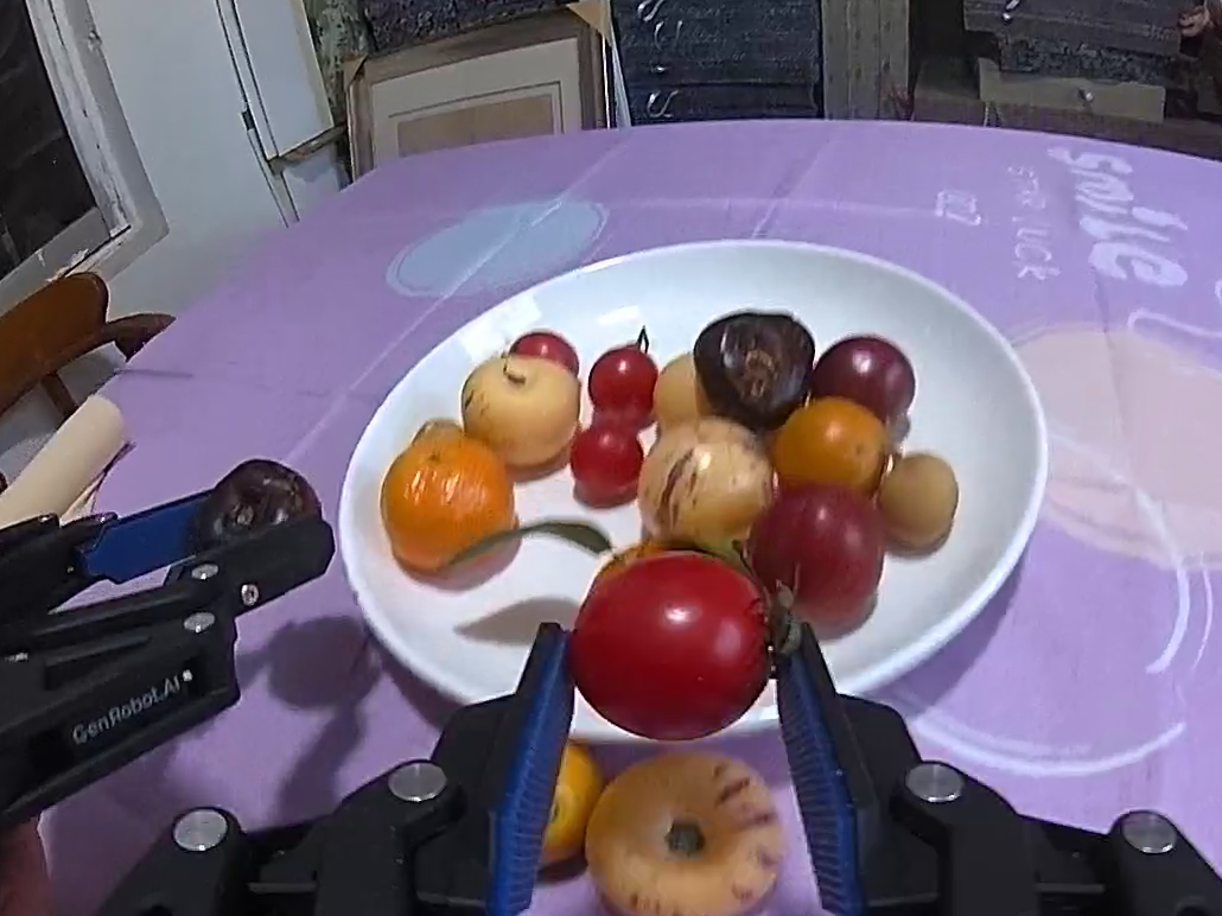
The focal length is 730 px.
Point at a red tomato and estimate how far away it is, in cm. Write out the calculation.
Location: (669, 643)
Endpoints: (570, 646), (768, 646)
Size in pixels = 768 - 570 = 198 px
True size ≈ 3.1 cm
Distance = focal length × true size / size in pixels = 730 × 3.1 / 198 = 11.4 cm
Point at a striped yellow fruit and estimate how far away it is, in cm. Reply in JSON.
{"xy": [685, 854], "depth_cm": 14.9}
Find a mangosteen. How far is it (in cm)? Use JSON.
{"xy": [258, 498], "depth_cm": 19.0}
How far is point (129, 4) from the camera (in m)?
0.88
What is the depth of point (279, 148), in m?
1.31
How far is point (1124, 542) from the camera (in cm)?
22.5
